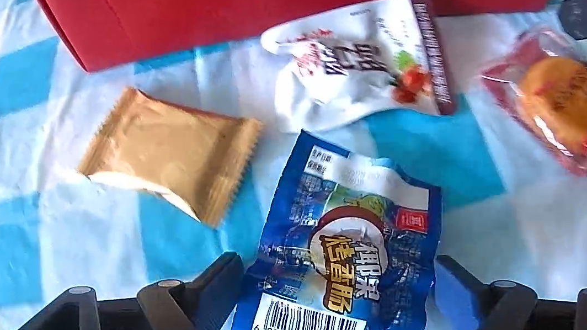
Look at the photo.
Measuring horizontal pixel position from the image's left edge, is the white snack pack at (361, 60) farther from that edge than the tan packet at (182, 154)?
Yes
If this image were mirrored top-to-bottom, would the tan packet at (182, 154) then be to the left or right of the white snack pack?
Left
After mirroring the image top-to-bottom, which would appear higher, the white snack pack or the tan packet at (182, 154)?
The tan packet
